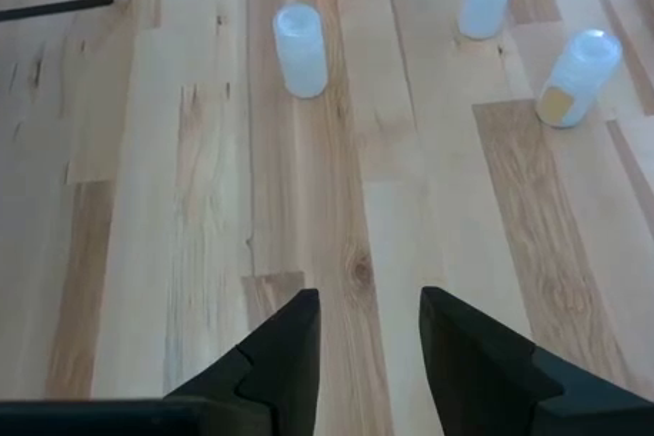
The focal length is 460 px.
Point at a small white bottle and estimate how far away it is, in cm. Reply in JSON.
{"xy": [299, 23], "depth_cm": 30.4}
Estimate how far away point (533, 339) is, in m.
0.270
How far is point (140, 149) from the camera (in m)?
0.344
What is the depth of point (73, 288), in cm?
30.1
